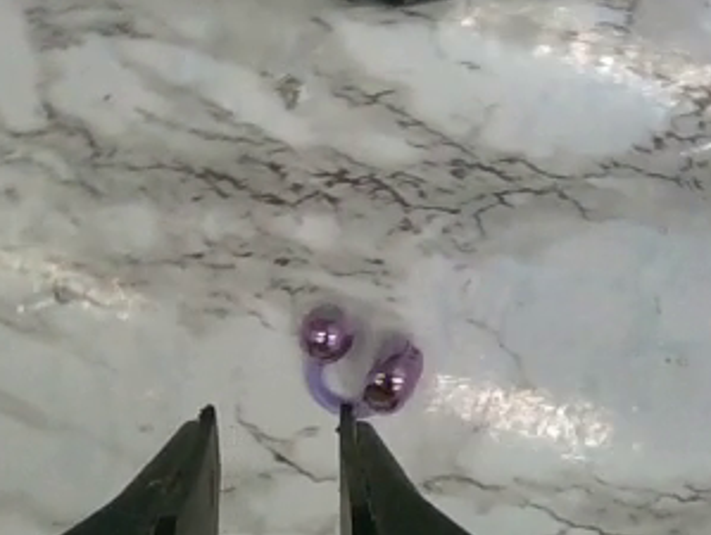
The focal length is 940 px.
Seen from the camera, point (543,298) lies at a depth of 0.221 m.
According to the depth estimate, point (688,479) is 0.234 m from the camera.
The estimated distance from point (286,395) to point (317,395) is 0.008 m.
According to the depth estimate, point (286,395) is 0.223 m from the camera.
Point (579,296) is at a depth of 0.221 m.
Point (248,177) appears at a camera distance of 0.211 m.
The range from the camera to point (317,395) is 0.223 m.
